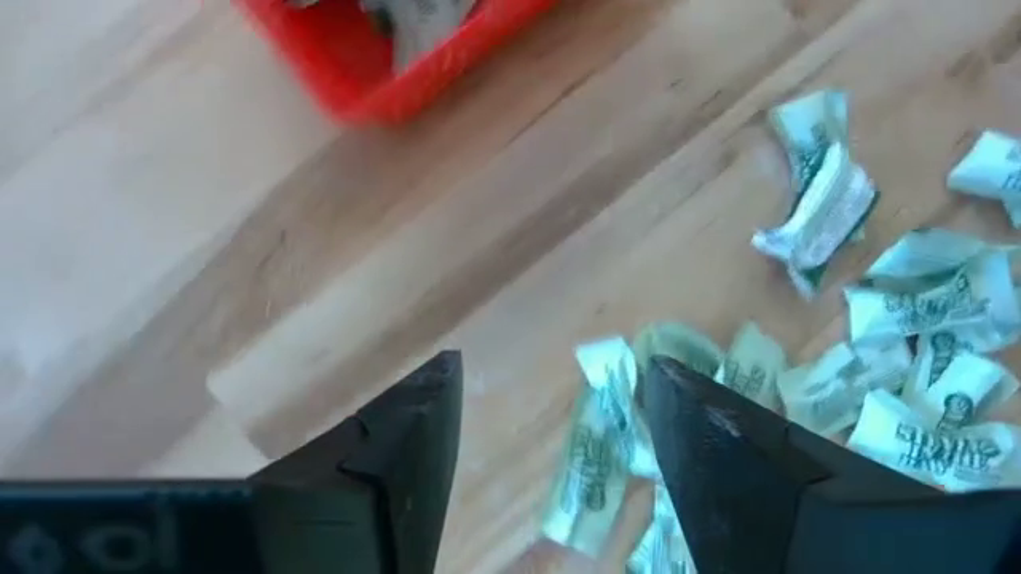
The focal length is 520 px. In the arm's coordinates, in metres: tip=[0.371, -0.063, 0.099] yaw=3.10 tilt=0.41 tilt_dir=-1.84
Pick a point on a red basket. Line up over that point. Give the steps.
Red basket: at (339, 53)
Where the gripper would land: (516, 351)
Gap right in the picture ~ -0.070 m
Gap up in the picture ~ 0.116 m
Picture right, in the arm's axes = (cos(yaw), sin(yaw)) = (cos(3.10), sin(3.10)) = (-0.999, 0.042)
Picture up, in the arm's axes = (-sin(yaw), cos(yaw)) = (-0.042, -0.999)
Move = gap right * picture right + gap up * picture up = -0.070 * (-0.999, 0.042) + 0.116 * (-0.042, -0.999) = (0.065, -0.119) m
Target = tip + move = (0.371, -0.063) + (0.065, -0.119) = (0.436, -0.182) m
Distance to move = sqrt(0.065**2 + (-0.119)**2) = 0.136 m
Lined up before moving (within 0.02 m)? 0.136 >= 0.02, so no
